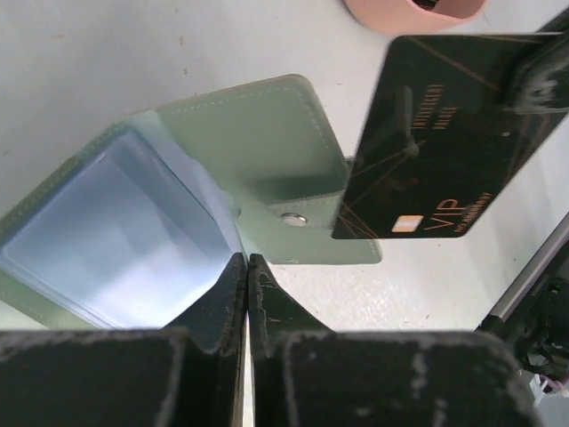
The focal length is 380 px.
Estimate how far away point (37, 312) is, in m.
0.169
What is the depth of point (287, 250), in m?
0.192
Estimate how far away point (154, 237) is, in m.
0.187
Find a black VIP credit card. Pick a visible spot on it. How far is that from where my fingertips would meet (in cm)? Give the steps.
Where the fingertips would meet: at (247, 260), depth ≈ 14.9 cm
Black VIP credit card: at (447, 146), depth ≈ 11.1 cm
Forward = object depth − fingertip depth = 11.1 − 14.9 = -3.8 cm
Right of the fingertips ≈ 5.9 cm
Down from the fingertips ≈ -3.8 cm
Total distance = √(forward² + right² + down²) = √((-3.8)² + 5.9² + (-3.8)²) = 8.0 cm
